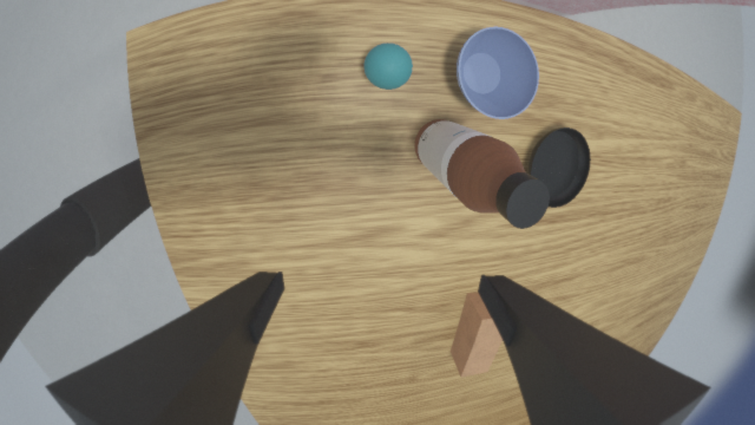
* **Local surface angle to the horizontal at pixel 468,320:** 90 degrees
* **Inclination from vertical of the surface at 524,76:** 25 degrees
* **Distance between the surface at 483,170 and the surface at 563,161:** 22.4cm
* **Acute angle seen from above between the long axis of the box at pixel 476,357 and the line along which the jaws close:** 89 degrees
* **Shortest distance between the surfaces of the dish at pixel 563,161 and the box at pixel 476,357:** 14.0cm
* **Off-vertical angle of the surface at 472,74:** 90 degrees
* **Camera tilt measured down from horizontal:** 65 degrees
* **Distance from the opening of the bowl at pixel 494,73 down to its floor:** 4.0cm
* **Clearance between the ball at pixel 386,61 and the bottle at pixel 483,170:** 4.8cm
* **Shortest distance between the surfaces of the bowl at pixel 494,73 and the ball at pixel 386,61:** 3.9cm
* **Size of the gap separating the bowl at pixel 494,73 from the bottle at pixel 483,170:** 1.9cm
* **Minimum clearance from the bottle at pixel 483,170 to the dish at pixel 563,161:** 8.0cm
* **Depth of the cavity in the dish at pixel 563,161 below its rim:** 1.6cm
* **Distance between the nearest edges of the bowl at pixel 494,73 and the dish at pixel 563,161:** 5.8cm
